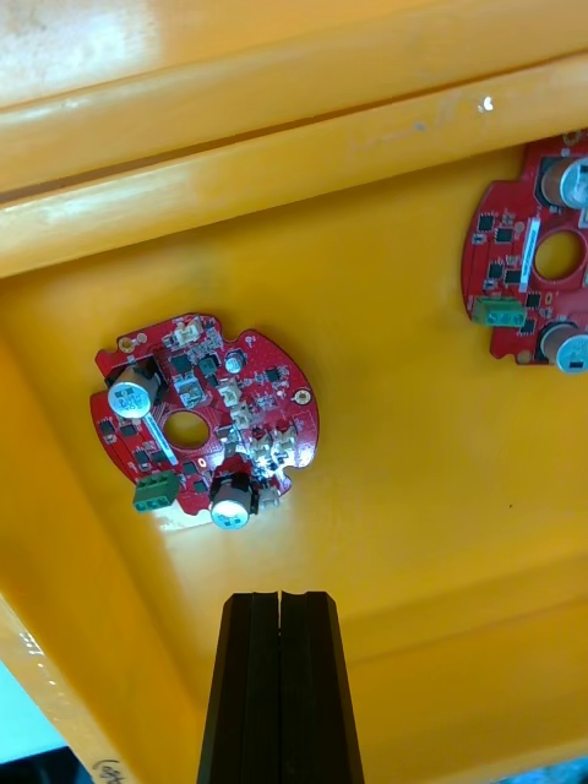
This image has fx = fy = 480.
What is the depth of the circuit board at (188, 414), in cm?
19.3
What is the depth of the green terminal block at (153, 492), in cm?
19.4
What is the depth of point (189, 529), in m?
0.229
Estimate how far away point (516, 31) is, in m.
0.102
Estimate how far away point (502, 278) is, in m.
0.189
